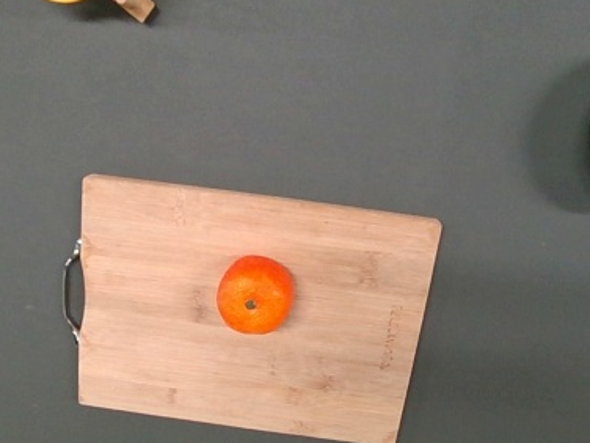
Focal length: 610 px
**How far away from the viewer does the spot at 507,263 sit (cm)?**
Roughly 57.9 cm.

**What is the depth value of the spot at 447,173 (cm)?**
Roughly 56.1 cm.

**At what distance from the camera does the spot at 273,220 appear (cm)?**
Roughly 55.8 cm.

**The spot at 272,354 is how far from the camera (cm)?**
Roughly 58.9 cm.

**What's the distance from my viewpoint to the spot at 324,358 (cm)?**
Roughly 58.9 cm.

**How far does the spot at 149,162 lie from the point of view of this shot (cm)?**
Roughly 56.2 cm.

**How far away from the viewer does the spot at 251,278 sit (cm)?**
Roughly 51.7 cm.

